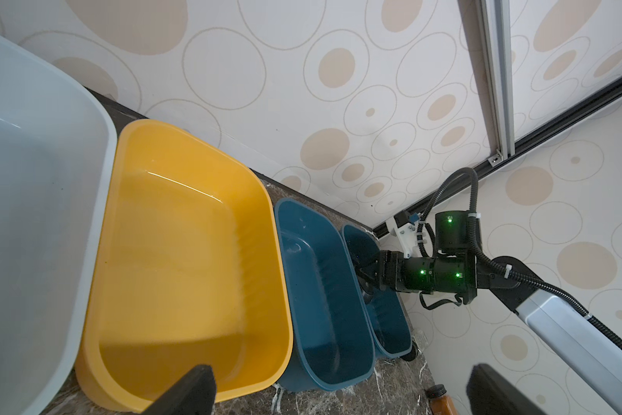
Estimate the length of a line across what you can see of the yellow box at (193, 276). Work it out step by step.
True size ≈ 16.0 cm
Opposite edges: (97, 258), (286, 294)
Size in the image = √((286 − 97)² + (294 − 258)²) = 192 px
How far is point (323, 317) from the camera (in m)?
0.42
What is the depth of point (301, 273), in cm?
42.9
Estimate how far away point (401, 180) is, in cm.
71.2
